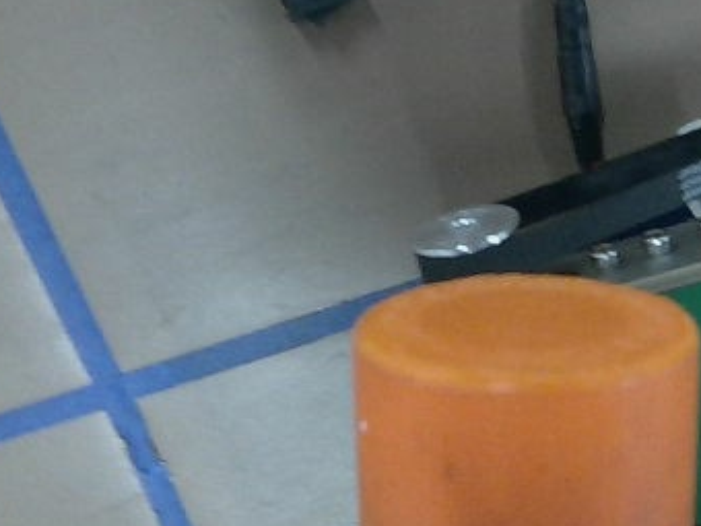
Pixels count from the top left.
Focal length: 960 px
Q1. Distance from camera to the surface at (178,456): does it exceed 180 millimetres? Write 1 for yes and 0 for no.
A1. 1

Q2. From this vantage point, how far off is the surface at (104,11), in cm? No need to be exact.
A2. 28 centimetres

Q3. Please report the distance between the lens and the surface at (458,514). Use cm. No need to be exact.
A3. 12 centimetres

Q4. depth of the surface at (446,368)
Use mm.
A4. 123 millimetres

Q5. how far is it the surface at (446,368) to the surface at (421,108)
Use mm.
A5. 175 millimetres

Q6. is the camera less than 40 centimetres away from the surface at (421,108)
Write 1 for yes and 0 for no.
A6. 1

